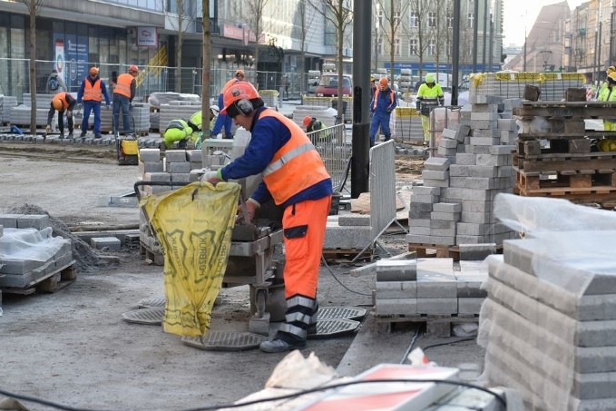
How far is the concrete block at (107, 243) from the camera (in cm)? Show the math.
Opposite edges: (90, 243), (121, 243)
True span ≈ 36.2 cm
Apparent span = 121 - 90 = 31 px
Focal length ≈ 1110 px
Distance = focal length · true span / apparent span = 1110 · 36.2 / 31 = 1296.2 cm
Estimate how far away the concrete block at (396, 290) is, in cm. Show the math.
Opposite edges: (375, 290), (416, 289)
True span ≈ 31.0 cm
Apparent span = √((416 - 375)² + (290 - 289)²) = 41 px
Distance = focal length · true span / apparent span = 1110 · 31.0 / 41 = 839.3 cm
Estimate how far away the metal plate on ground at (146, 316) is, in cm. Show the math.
Opposite edges: (122, 315), (163, 316)
True span ≈ 35.5 cm
Apparent span = √((163 - 122)² + (316 - 315)²) = 41 px
Distance = focal length · true span / apparent span = 1110 · 35.5 / 41 = 961.1 cm
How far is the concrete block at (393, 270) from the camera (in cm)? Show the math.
Opposite edges: (375, 270), (416, 270)
True span ≈ 31.1 cm
Apparent span = 416 - 375 = 41 px
Distance = focal length · true span / apparent span = 1110 · 31.1 / 41 = 842.0 cm
